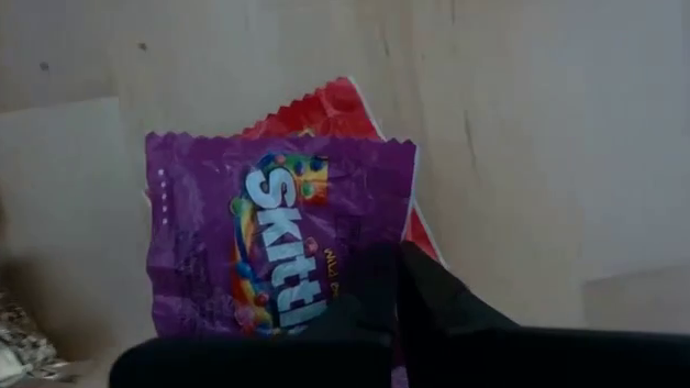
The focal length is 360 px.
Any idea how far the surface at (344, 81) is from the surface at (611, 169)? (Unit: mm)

93 mm

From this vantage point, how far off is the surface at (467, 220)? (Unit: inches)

4.6 in

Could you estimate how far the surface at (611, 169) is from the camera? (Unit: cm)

11.7 cm

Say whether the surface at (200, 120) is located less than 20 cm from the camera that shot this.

yep

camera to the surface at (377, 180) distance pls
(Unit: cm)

9.5 cm

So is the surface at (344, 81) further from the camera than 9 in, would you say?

nope

